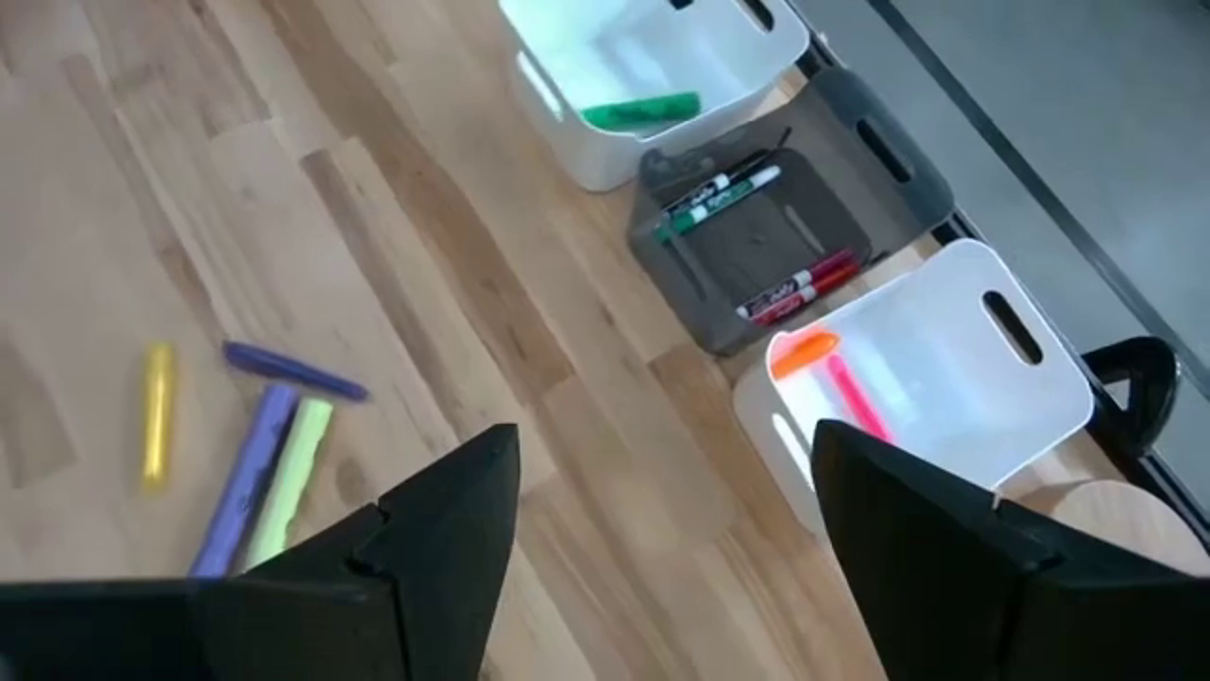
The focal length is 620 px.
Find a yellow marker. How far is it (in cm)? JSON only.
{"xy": [161, 362], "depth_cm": 35.8}
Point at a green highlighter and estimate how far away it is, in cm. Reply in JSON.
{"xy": [312, 415], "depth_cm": 35.8}
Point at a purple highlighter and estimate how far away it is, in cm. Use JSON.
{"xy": [278, 398], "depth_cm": 35.9}
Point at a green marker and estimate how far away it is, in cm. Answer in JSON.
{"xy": [624, 116], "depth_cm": 46.5}
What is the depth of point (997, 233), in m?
1.698
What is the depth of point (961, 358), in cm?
45.3
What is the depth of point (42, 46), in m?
0.415
